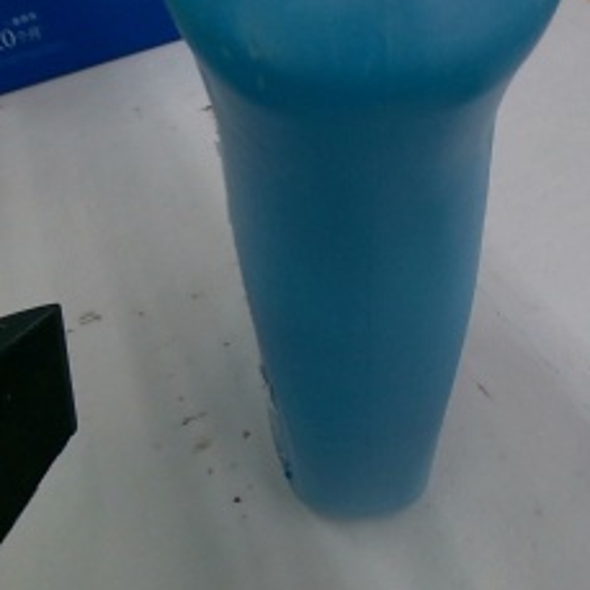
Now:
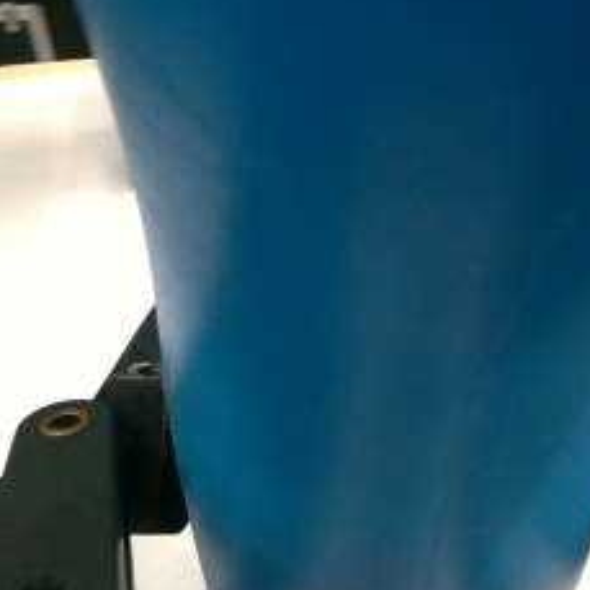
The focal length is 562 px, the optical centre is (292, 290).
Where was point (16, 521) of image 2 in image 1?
on the gripper
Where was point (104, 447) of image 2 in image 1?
on the gripper
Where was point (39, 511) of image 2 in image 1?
on the gripper
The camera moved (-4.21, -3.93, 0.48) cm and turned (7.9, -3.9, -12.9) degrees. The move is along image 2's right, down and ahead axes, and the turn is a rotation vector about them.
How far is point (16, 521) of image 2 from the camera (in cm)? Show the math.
Match in image 1: it moves with the camera, so can't triangulate
Depth by eye: about 5.7 cm
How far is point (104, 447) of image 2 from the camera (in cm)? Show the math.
Match in image 1: it moves with the camera, so can't triangulate
Depth by eye: about 7.0 cm
